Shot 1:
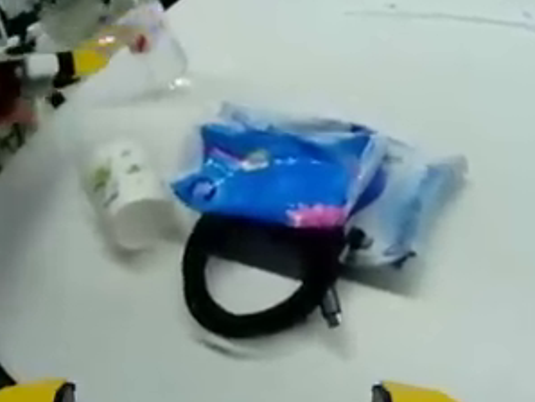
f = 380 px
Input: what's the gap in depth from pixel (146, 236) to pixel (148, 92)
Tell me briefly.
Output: 21.1 centimetres.
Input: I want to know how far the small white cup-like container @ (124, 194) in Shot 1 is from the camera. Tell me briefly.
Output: Roughly 27.0 centimetres.
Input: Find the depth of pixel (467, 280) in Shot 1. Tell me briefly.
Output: About 21.4 centimetres from the camera.
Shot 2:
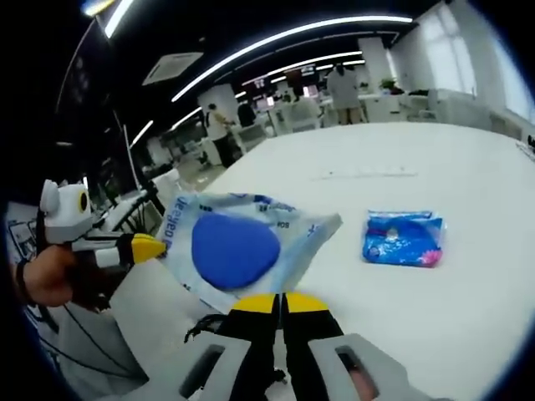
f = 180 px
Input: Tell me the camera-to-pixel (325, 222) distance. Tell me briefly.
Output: It's about 14.2 centimetres away.
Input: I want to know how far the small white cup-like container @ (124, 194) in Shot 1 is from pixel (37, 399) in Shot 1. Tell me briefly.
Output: ~20.4 centimetres
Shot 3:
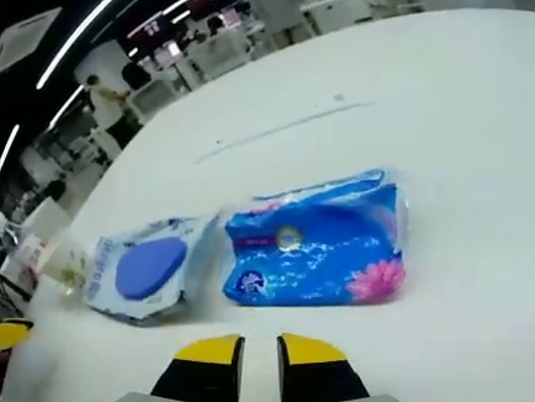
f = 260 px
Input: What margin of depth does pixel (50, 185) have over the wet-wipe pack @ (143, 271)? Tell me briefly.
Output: by 360.3 centimetres
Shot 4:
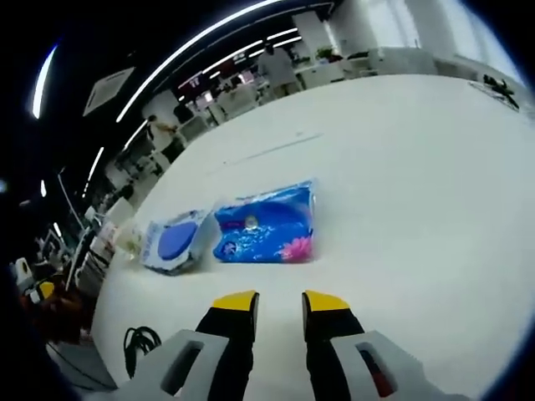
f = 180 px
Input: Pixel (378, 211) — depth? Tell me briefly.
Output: The camera is 16.7 centimetres from pixel (378, 211).
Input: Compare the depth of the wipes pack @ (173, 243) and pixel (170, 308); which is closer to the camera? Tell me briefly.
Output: Pretty sure it's pixel (170, 308).
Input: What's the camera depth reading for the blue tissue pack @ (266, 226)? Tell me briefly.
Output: 21.2 centimetres.
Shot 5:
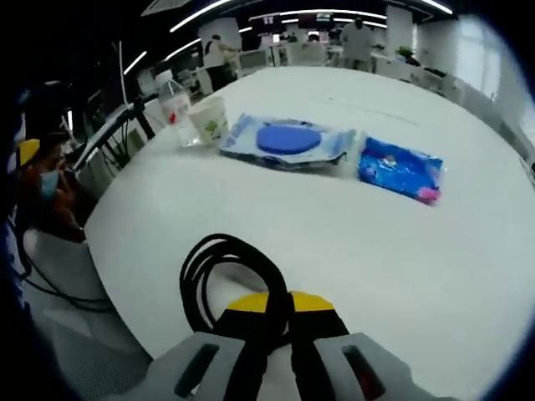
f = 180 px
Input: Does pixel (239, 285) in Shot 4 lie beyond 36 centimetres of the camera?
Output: no
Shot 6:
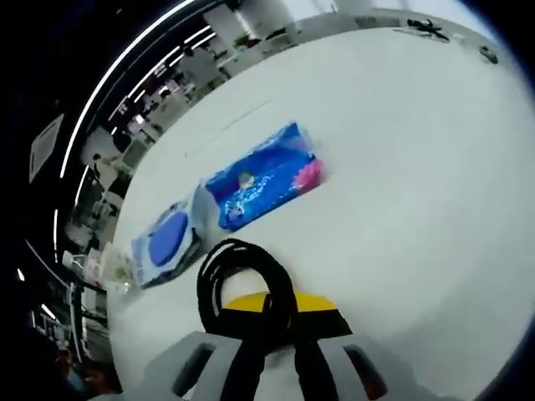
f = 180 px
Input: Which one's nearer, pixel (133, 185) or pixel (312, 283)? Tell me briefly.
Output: That's pixel (312, 283).
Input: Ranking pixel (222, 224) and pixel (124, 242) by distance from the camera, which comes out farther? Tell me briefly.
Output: It's pixel (124, 242).
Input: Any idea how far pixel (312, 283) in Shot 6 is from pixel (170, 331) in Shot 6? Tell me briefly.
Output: Roughly 20.5 centimetres.
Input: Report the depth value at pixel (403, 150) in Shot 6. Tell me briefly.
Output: It's roughly 14.2 centimetres from the lens.
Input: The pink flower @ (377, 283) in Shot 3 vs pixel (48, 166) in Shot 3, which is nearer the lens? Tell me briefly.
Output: The nearer one is the pink flower @ (377, 283) in Shot 3.
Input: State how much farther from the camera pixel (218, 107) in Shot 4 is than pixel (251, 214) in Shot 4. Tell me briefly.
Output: Around 277.2 centimetres, I think.
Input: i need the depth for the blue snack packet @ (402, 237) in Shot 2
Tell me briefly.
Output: Estimated at 21.8 centimetres.
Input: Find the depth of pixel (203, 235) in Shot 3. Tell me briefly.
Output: The camera is 22.4 centimetres from pixel (203, 235) in Shot 3.
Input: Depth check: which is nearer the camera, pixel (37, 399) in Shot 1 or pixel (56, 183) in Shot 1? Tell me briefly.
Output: Pixel (37, 399) in Shot 1.
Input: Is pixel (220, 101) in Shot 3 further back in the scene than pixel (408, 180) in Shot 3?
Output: yes
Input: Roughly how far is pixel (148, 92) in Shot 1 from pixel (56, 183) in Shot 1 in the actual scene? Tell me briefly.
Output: It comes to 18.3 centimetres.
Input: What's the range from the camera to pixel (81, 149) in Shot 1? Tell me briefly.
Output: Its depth is about 45.8 centimetres.
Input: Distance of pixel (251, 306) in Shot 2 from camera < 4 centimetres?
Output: no
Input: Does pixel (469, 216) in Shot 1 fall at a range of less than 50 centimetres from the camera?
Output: yes
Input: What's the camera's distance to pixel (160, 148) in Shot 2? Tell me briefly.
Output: That's 439.8 centimetres.
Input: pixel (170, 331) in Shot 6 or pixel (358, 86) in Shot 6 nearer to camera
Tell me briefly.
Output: Pixel (170, 331) in Shot 6, it seems.
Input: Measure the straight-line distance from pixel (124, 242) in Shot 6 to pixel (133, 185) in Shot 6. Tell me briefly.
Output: Estimated: 39.9 centimetres.
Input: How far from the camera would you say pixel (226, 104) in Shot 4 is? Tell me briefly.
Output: Depth: 223.8 centimetres.
